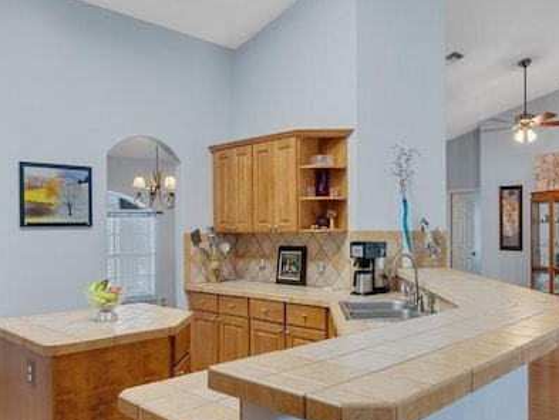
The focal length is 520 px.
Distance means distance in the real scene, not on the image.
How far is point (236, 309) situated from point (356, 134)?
1.79 meters

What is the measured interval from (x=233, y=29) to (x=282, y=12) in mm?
492

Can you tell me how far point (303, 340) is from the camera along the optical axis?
3.89m

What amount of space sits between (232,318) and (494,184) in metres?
5.47

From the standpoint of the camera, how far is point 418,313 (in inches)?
117

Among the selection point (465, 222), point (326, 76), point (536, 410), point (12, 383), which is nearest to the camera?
point (12, 383)

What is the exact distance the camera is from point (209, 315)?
4.78 meters

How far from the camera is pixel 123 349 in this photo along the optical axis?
252 cm

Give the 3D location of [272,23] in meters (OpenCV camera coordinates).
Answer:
(-0.05, -1.75, 4.99)

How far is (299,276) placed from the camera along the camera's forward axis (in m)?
4.64

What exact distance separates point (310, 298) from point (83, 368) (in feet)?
5.98

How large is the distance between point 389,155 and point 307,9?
154 centimetres

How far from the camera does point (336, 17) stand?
434 cm

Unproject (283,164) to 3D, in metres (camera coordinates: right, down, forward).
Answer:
(0.05, -0.38, 4.44)

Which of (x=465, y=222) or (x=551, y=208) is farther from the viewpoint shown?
(x=465, y=222)

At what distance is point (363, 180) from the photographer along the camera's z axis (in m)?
4.16

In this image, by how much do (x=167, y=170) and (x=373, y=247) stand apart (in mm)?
5441

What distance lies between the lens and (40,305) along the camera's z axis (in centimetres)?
406

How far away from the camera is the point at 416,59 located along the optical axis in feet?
13.6

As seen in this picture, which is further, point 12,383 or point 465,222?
point 465,222

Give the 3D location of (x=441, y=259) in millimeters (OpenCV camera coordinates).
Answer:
(1321, 405, 4104)

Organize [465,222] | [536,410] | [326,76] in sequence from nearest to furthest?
[536,410] < [326,76] < [465,222]

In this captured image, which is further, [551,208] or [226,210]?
[551,208]
